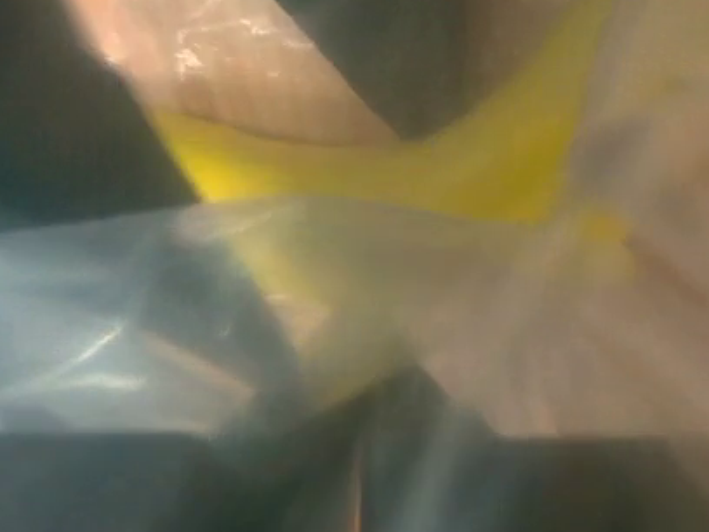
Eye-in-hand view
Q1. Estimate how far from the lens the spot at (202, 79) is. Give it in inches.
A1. 6.9

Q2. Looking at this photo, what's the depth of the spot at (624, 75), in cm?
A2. 11.7

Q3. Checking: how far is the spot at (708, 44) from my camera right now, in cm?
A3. 10.9

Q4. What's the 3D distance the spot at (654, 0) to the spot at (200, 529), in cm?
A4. 11.2

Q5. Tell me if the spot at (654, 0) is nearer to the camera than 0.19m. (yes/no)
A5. Yes.

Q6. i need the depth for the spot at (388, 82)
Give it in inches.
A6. 5.5

